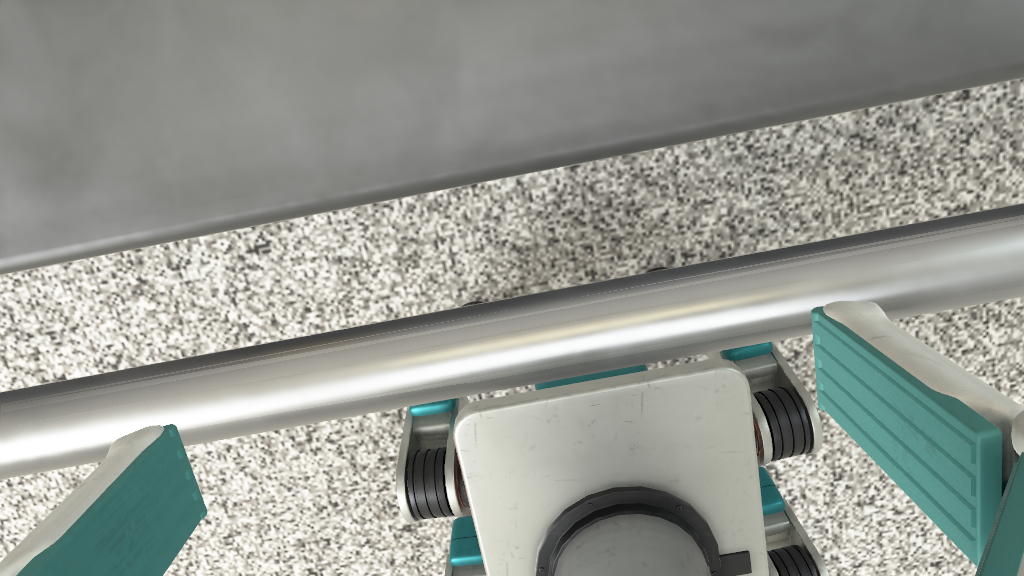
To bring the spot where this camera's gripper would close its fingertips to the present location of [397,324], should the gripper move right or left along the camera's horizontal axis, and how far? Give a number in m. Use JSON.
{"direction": "left", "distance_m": 0.042}

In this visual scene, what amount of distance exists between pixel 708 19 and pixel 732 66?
29 mm

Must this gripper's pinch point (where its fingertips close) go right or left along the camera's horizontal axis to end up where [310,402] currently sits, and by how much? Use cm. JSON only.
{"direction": "left", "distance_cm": 7.4}

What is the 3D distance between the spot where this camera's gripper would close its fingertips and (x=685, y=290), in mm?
131

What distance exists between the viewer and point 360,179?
16.78 inches

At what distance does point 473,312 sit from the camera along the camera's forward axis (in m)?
0.288

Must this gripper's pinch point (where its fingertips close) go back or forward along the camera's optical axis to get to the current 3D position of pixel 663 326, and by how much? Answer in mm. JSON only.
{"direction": "forward", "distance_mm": 106}

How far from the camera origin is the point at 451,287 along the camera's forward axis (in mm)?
1284

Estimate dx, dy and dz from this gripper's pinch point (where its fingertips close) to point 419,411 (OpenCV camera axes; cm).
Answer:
(-11.0, 12.2, 73.5)

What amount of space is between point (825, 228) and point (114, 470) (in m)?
1.276

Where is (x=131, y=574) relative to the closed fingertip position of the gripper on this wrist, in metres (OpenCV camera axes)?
(-0.070, 0.027, -0.027)

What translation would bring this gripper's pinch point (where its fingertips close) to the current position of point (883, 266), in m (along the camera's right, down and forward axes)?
(0.140, -0.036, 0.102)

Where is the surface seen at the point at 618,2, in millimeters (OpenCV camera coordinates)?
(57, -154, 399)

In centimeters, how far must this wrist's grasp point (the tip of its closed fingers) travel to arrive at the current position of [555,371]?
11.5

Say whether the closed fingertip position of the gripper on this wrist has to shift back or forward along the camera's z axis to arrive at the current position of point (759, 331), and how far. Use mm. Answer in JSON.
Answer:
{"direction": "forward", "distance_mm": 109}

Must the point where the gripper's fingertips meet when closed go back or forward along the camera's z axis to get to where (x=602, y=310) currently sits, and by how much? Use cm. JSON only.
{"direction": "forward", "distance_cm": 10.8}

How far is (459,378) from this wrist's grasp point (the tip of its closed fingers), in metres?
0.114

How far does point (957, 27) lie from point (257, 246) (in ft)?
3.581

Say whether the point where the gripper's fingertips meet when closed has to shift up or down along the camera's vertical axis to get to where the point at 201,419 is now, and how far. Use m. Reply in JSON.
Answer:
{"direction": "down", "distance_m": 0.022}

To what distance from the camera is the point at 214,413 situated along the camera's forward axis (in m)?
0.285
